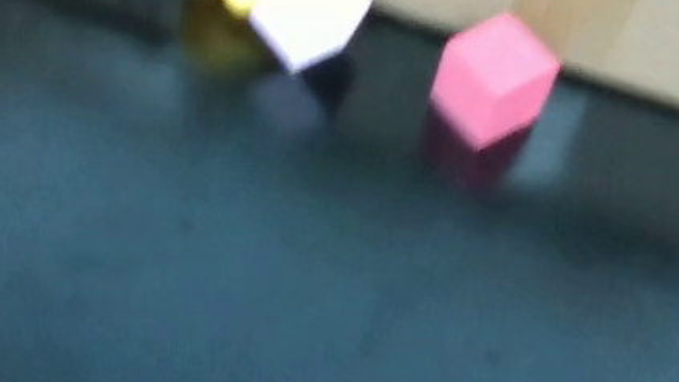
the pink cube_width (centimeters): 6
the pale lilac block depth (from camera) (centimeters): 46
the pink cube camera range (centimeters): 43
